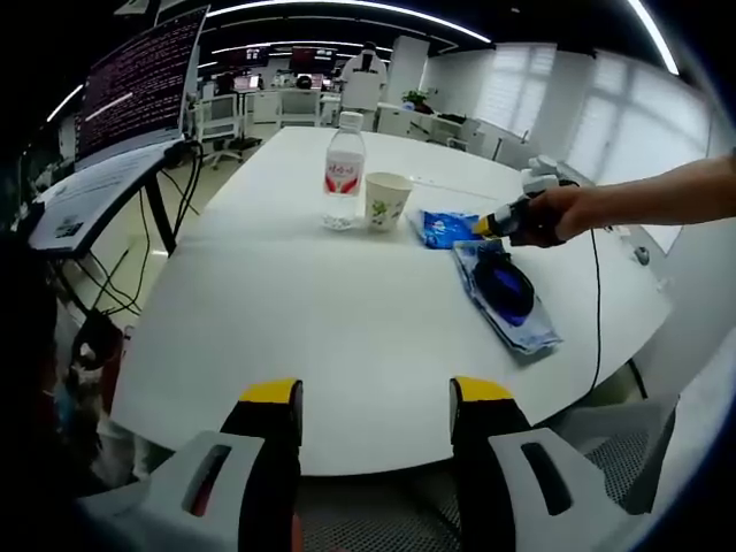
| camera range to the bottle | 11 in |
| the white paper cup depth | 13 in |
| straight-line distance the white paper cup at (386, 190) to the bottle at (346, 152) | 3 in |
